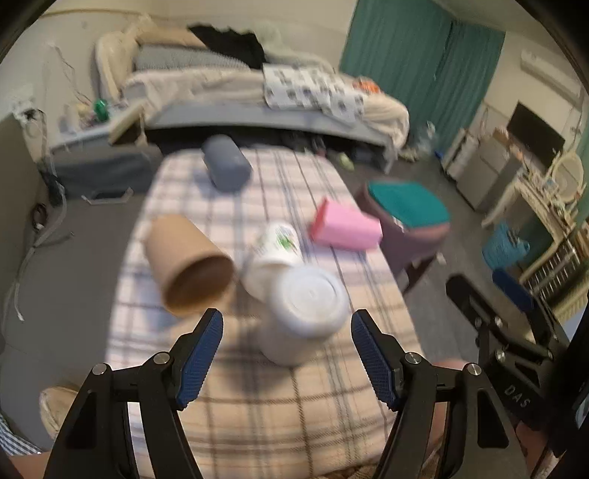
Is it point x=219, y=79 or point x=227, y=285 that's closer to the camera? Answer: point x=227, y=285
Work out whether point x=325, y=79 or point x=337, y=297 is the more distant one. Answer: point x=325, y=79
Of point x=362, y=427 and point x=164, y=111, which one is farther from the camera? Answer: point x=164, y=111
Determine whether point x=260, y=71 is positioned at a distance of less than 170cm from the camera. Answer yes or no. Answer: Yes.
Between point x=219, y=79 and point x=337, y=297, what's the distance? In cm, please. Leave out the unit. Answer: 139.3
